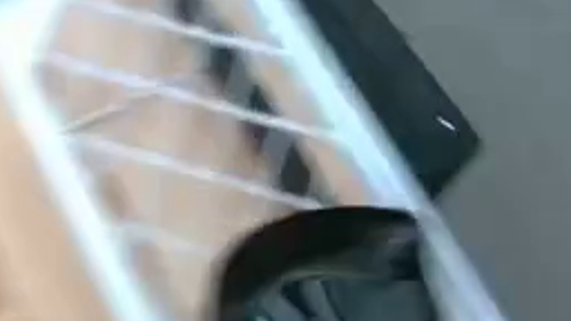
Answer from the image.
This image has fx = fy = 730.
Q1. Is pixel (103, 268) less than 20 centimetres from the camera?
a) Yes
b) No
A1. b

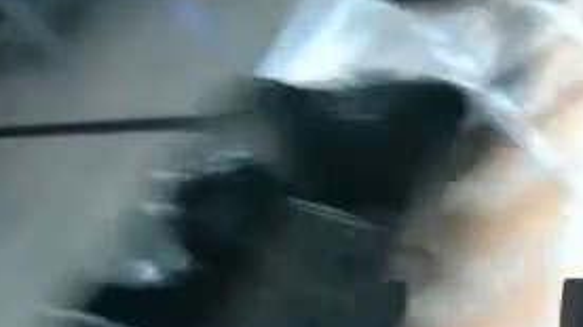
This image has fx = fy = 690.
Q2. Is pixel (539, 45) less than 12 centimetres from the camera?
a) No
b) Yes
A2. a

